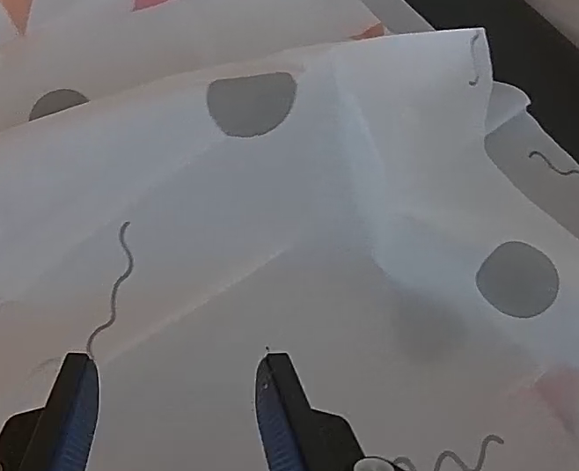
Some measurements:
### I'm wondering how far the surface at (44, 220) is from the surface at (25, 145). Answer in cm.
2.9 centimeters

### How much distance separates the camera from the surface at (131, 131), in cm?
17.9 centimeters

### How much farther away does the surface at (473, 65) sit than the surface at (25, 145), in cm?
3.5 centimeters

